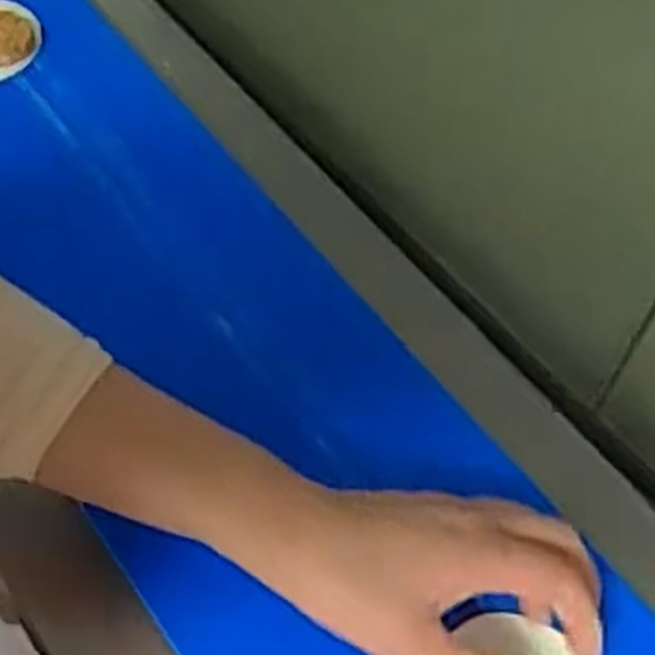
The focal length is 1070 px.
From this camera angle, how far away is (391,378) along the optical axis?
0.591 m

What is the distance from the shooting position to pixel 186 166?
0.667 metres

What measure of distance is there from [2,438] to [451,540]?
197 mm

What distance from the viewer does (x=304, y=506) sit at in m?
0.444

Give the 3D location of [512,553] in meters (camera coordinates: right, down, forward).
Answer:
(0.076, 0.094, 0.446)

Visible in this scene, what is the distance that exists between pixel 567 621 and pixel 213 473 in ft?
0.528

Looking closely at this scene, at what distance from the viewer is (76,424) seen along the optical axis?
0.450 meters

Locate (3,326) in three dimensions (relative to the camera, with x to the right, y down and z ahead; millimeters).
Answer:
(-138, -1, 445)

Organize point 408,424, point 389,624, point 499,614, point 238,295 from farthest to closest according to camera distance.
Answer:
1. point 238,295
2. point 408,424
3. point 499,614
4. point 389,624

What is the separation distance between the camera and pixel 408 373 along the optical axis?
0.593 metres

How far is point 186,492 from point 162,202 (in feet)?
0.883

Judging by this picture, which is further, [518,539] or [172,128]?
[172,128]

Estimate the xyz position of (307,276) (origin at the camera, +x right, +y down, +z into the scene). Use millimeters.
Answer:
(-12, -29, 631)

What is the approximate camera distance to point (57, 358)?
0.448 meters

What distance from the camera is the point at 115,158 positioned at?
0.679 meters

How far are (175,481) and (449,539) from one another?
0.117m

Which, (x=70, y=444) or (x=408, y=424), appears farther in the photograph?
(x=408, y=424)

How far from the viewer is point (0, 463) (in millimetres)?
456

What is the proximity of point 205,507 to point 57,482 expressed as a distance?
0.226 feet

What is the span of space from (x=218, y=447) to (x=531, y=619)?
0.174m

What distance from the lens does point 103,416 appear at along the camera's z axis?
44.9cm

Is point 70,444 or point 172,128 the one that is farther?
point 172,128

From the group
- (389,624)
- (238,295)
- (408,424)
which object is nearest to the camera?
(389,624)
